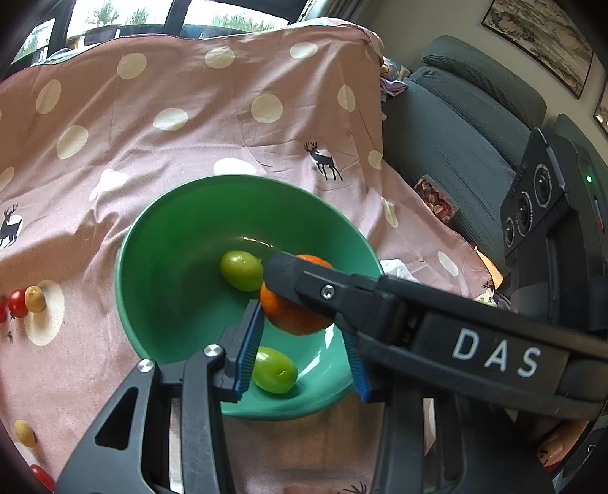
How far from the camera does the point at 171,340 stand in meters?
0.15

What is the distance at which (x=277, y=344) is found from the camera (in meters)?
0.20

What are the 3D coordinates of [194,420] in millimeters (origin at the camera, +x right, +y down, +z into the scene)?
(-30, 47, 45)

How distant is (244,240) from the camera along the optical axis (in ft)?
0.79

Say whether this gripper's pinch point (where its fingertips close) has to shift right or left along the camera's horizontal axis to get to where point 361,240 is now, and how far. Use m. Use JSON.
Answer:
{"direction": "right", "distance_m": 0.053}

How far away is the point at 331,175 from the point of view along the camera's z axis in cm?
44.8

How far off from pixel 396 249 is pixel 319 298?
13.68 inches

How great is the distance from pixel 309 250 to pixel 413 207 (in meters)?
0.39

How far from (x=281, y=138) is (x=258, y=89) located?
130 mm

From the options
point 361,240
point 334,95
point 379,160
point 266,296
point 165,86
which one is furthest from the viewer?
point 379,160

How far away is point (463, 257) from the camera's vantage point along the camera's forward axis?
1.561 feet

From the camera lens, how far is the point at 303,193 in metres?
0.23

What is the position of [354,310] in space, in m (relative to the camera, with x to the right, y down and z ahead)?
(0.014, 0.018, 0.064)

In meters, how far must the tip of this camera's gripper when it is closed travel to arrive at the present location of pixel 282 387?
0.07

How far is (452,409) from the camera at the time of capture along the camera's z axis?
51 millimetres

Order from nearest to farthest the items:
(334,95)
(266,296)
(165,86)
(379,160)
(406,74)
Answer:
1. (266,296)
2. (165,86)
3. (334,95)
4. (379,160)
5. (406,74)

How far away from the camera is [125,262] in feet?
0.38

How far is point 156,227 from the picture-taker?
6.16 inches

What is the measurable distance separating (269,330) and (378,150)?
534 mm

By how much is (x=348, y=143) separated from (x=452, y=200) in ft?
0.96

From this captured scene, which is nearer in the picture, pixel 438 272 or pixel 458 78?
pixel 438 272

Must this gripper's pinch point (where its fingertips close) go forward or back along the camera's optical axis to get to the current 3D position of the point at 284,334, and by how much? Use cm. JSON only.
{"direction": "forward", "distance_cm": 7.5}

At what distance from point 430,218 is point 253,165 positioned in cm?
41.8

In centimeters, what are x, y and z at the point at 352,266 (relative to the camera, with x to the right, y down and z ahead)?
(4.5, 1.7, 22.1)

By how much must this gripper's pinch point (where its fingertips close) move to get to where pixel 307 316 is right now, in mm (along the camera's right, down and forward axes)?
(1, -4, -26)

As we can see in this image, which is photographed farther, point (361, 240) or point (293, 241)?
point (293, 241)

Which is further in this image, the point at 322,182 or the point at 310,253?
the point at 322,182
